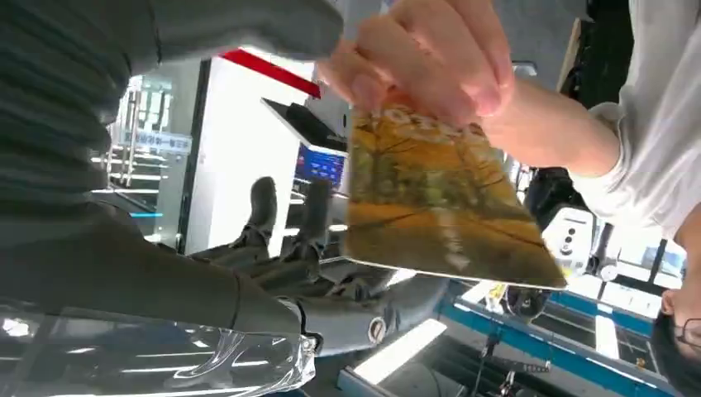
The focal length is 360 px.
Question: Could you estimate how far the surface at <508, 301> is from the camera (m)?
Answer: 1.93 m.

